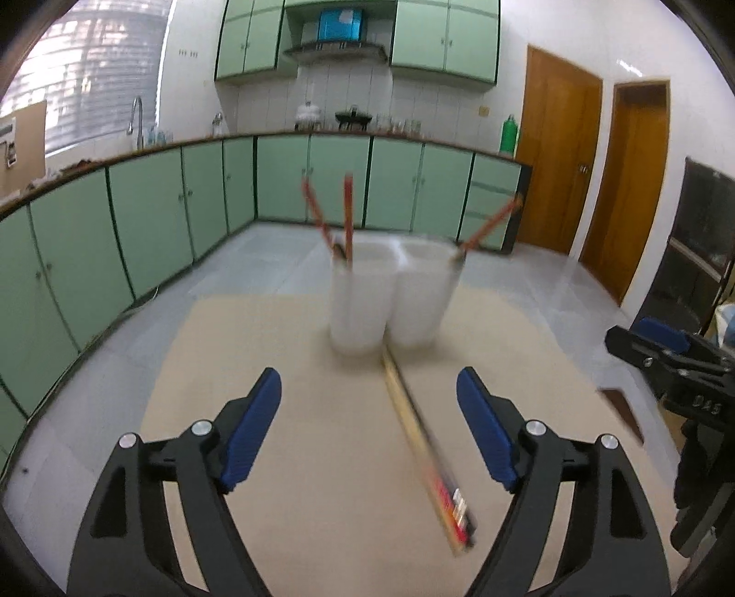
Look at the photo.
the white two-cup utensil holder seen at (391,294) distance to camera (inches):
12.1
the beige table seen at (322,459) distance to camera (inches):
8.7
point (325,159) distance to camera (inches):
74.9
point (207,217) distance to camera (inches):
60.5
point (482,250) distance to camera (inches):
82.4
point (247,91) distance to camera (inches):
80.5
